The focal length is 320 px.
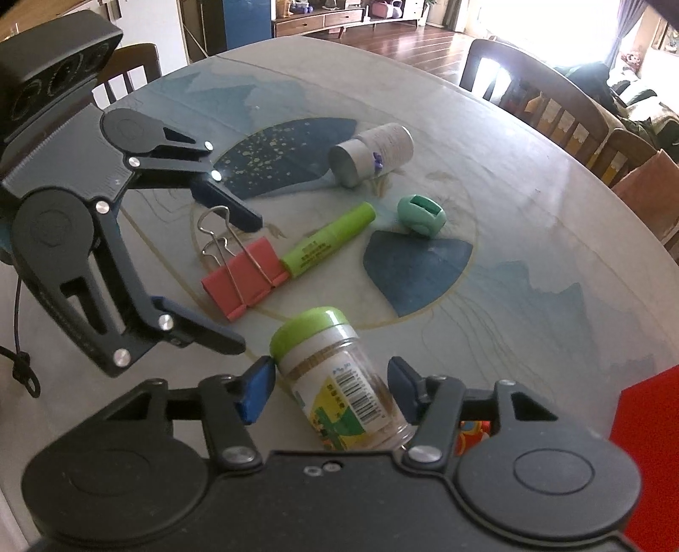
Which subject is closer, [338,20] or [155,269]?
[155,269]

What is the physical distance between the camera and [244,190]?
9.89 inches

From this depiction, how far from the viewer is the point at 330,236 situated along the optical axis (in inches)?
8.38

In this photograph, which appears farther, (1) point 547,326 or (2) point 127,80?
(2) point 127,80

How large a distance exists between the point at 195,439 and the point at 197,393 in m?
0.10

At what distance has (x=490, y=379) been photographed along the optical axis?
0.18 metres

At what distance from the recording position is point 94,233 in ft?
0.37

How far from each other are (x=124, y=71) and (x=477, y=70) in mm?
930

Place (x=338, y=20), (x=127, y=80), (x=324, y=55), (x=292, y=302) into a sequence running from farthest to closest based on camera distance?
(x=338, y=20)
(x=127, y=80)
(x=324, y=55)
(x=292, y=302)

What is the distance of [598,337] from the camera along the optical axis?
0.20 meters

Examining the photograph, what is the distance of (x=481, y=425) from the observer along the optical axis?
6.07 inches

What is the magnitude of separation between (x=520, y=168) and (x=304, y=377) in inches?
12.87

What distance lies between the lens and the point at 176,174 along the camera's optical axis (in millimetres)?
163

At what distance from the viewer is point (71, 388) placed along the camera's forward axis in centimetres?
16.1

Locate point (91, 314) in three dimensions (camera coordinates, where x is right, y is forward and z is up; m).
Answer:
(-0.095, 0.097, -0.009)

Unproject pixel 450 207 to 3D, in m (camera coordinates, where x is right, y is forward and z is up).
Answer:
(0.100, 0.254, 0.072)

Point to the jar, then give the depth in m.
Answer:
(340,378), 0.137 m

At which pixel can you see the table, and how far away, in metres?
(531, 204), 0.268 metres

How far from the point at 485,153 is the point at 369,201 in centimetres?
16.9
